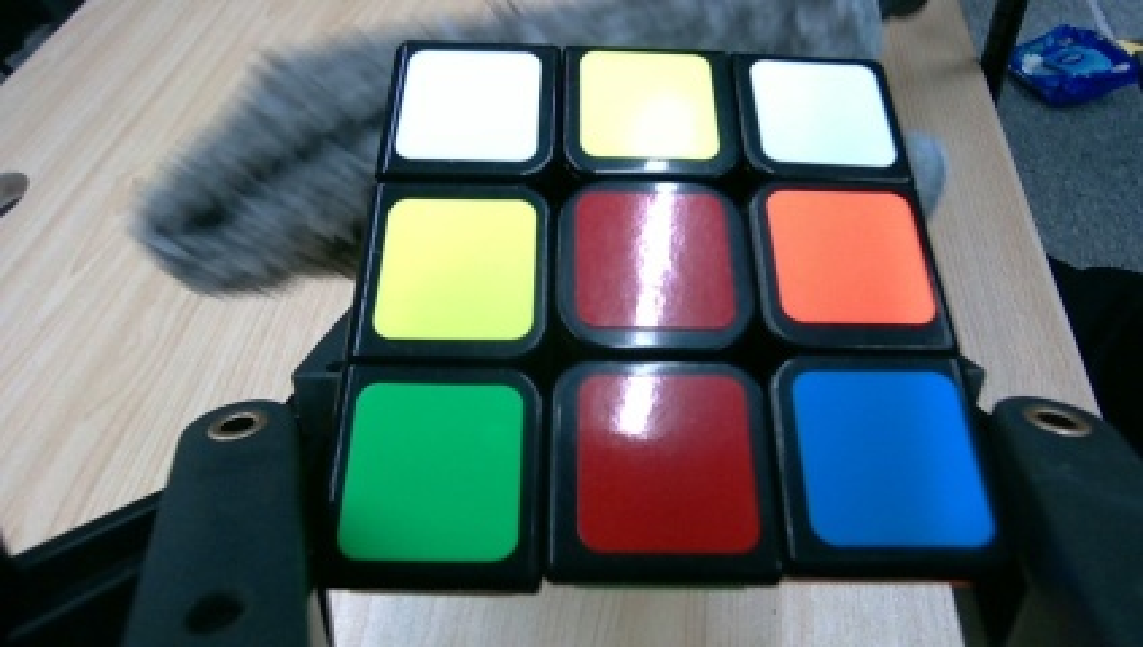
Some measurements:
**In the real world, how wide is the cube? Report lengths in cm.**
2.4 cm.

**Where along the depth axis is the cube, counting from the camera?
A) 3.4 cm
B) 1.6 cm
C) 7.4 cm
D) 0.7 cm**
C

**Can you tell how far the blue packet is from the camera?
A) 318.4 cm
B) 110.0 cm
C) 187.1 cm
D) 541.6 cm**
B

